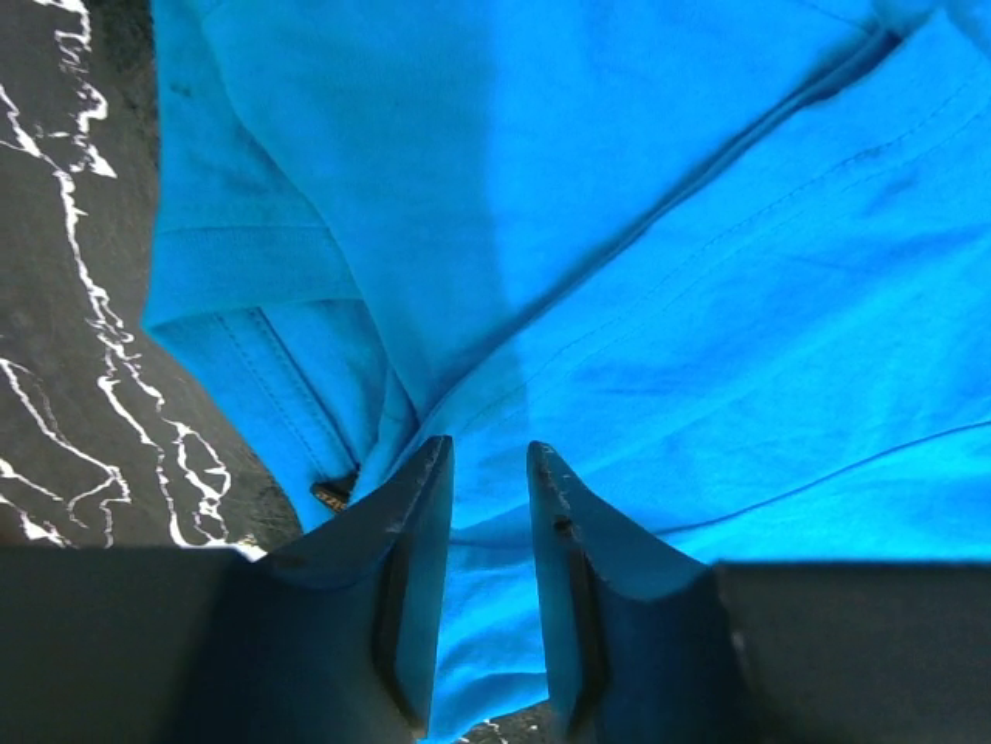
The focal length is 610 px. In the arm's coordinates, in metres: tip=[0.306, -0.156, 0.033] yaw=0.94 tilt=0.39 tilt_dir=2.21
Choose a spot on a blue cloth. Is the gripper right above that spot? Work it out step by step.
Blue cloth: at (669, 241)
Going straight down, the gripper lands at: (486, 435)
Gap right in the image ~ 0.041 m
Gap up in the image ~ 0.051 m
Image right, in the arm's axes = (cos(yaw), sin(yaw)) = (cos(0.94), sin(0.94)) = (0.590, 0.808)
Image up, in the arm's axes = (-sin(yaw), cos(yaw)) = (-0.808, 0.590)
Move = gap right * image right + gap up * image up = 0.041 * (0.590, 0.808) + 0.051 * (-0.808, 0.590) = (-0.017, 0.063) m
Goal = tip + move = (0.306, -0.156) + (-0.017, 0.063) = (0.289, -0.093) m
Length of the move = sqrt((-0.017)**2 + 0.063**2) = 0.065 m
Lined up (within 0.02 m)? 0.065 >= 0.02, so no
